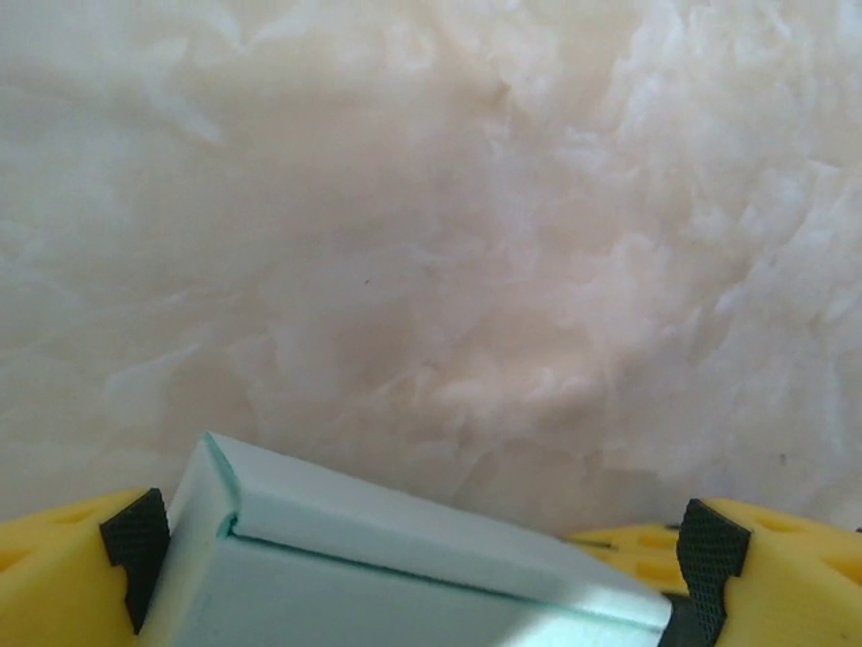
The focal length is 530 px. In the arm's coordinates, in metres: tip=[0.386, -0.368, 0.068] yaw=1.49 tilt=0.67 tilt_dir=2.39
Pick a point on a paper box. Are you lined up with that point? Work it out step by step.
Paper box: pixel (291, 551)
Going straight down, the gripper lands at: (426, 521)
Offset right in the image ≈ -0.026 m
Offset up in the image ≈ 0.002 m
Image right, in the arm's axes = (cos(yaw), sin(yaw)) = (cos(1.49), sin(1.49)) = (0.081, 0.997)
Image up, in the arm's axes = (-sin(yaw), cos(yaw)) = (-0.997, 0.081)
Move = offset right * image right + offset up * image up = -0.026 * (0.081, 0.997) + 0.002 * (-0.997, 0.081) = (-0.004, -0.026) m
Goal = tip + move = (0.386, -0.368) + (-0.004, -0.026) = (0.382, -0.394) m
Distance to move = sqrt((-0.004)^2 + (-0.026)^2) = 0.026 m
Lined up (within 0.02 m)? 0.026 >= 0.02, so no
